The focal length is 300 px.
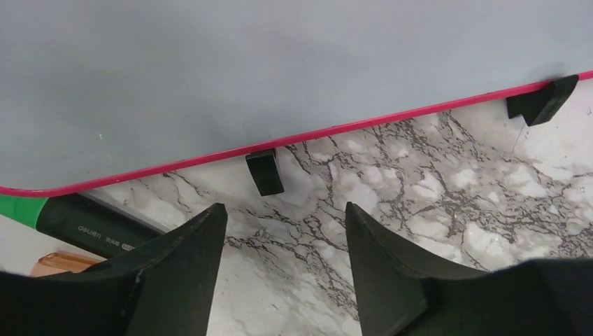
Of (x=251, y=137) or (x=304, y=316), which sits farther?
(x=304, y=316)

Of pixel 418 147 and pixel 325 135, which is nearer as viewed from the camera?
pixel 325 135

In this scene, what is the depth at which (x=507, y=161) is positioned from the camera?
0.624 feet

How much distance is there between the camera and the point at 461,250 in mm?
193

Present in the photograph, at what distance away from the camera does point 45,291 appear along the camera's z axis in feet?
0.150

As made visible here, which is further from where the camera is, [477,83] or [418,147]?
[418,147]

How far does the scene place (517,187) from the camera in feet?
0.629

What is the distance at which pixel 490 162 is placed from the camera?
0.622 ft

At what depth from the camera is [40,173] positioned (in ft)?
0.477

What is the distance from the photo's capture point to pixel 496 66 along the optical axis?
150mm

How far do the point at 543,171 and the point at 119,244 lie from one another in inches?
10.28

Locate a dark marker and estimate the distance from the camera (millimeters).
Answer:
(84, 227), 165 millimeters

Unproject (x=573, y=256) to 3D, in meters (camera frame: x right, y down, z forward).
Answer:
(0.180, 0.056, 0.197)

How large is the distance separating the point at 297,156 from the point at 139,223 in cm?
10.0

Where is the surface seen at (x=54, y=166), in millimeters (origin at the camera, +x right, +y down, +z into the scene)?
(-119, -3, 146)

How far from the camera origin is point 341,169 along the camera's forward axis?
18.5cm

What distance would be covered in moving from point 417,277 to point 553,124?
0.636ft

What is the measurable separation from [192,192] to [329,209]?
8.3cm
